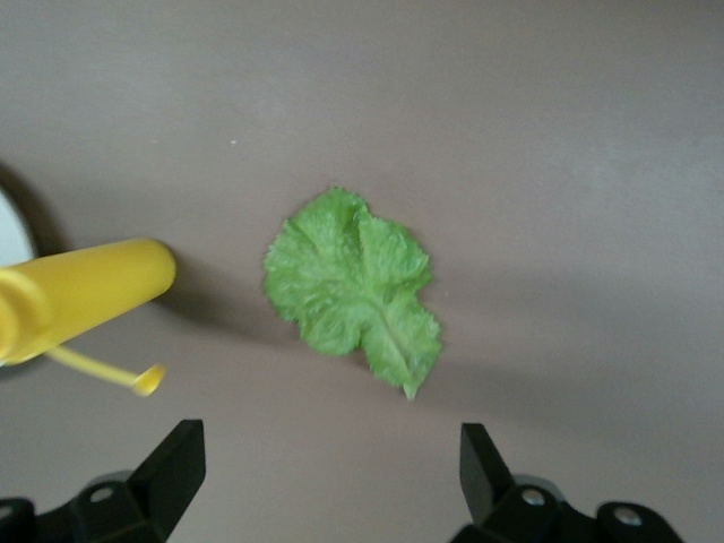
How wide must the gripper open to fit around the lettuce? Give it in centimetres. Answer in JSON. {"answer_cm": 14}
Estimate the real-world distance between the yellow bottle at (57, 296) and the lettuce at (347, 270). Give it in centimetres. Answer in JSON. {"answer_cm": 18}
